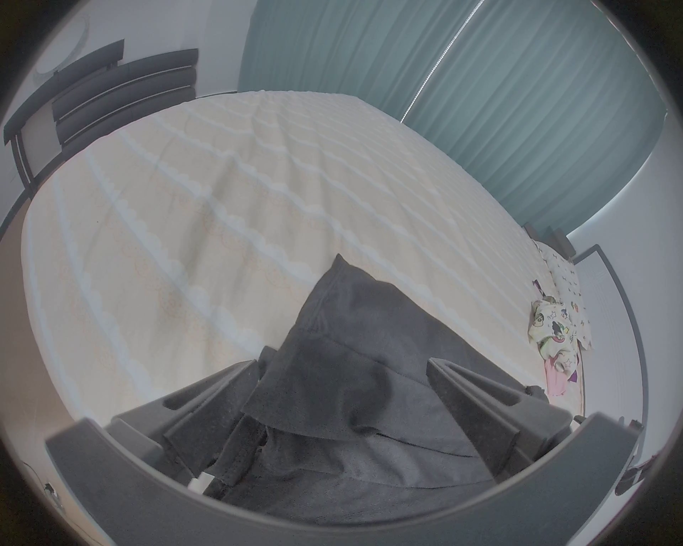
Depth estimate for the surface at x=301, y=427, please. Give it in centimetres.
about 9.3 cm
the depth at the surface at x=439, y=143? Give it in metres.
about 1.071 m
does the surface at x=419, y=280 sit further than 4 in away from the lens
yes
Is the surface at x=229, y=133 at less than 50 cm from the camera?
yes
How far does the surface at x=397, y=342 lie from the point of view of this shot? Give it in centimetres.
about 16.6 cm
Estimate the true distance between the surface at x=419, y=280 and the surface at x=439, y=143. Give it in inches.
about 55.7 in
